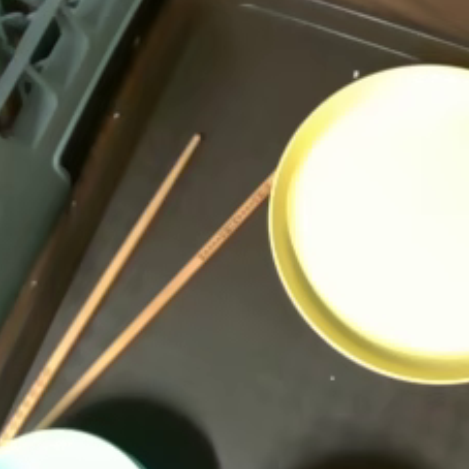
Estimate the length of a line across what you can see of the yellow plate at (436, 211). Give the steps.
Actual size ~ 18.5 cm
Edges: (434, 67), (434, 383)
Size in pixels = 383 - 67 = 316 px
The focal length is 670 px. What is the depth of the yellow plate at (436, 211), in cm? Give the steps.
Distance from the camera = focal length * actual size / size in pixels = 670 * 18.5 / 316 = 39.2 cm
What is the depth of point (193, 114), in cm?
43.6
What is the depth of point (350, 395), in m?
0.379
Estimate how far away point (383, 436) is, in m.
0.371
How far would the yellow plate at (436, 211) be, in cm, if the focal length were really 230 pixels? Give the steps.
Distance from the camera = focal length * actual size / size in pixels = 230 * 18.5 / 316 = 13.5 cm
